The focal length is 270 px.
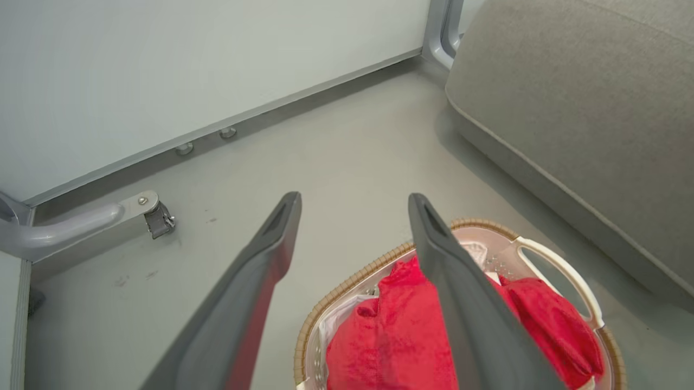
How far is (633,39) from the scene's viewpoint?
0.276m

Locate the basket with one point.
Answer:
(564, 275)

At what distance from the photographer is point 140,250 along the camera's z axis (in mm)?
481

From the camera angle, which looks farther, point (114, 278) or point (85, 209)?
point (85, 209)

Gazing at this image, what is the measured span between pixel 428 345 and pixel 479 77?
41.5 cm

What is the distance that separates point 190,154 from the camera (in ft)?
2.028

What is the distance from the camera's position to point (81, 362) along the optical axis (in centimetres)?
37.5

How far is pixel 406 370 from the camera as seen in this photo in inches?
9.21

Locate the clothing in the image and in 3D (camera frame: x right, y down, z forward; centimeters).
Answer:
[396, 336], at (4.5, 14.2, 24.5)

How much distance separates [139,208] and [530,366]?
56.2 cm

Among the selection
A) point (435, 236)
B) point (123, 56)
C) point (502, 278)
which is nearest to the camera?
point (435, 236)

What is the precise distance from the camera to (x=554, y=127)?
370 mm

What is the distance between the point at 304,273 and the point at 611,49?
519 millimetres

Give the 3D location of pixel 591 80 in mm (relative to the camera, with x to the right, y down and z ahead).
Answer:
(300, -129, 312)

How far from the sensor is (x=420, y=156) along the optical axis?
0.597 m

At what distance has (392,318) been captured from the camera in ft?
0.834

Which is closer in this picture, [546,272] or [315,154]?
[546,272]

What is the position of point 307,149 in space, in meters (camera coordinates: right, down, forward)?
(-0.094, -0.086, 0.619)

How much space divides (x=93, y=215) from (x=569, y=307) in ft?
2.206
